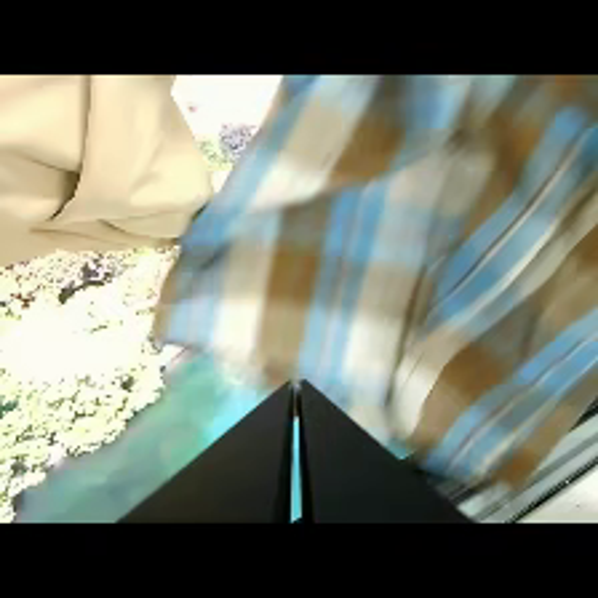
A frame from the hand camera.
Which of the point at (158, 97) and the point at (585, 449) is at the front, depth-wise?
A. the point at (158, 97)
B. the point at (585, 449)
A
I want to know how far the point at (492, 500) is from the camera.
A. 88 cm
B. 60 cm
B
Can you tell how far the point at (225, 116) is from the camera?
A. 31 cm
B. 67 cm
C. 14 cm
B
The point at (137, 169) closer than 21 cm to the lens?
A. No
B. Yes
A
Between the point at (158, 97) and the point at (137, 169), how far is it?
A. 1 cm
B. 11 cm
C. 6 cm
D. 3 cm
C
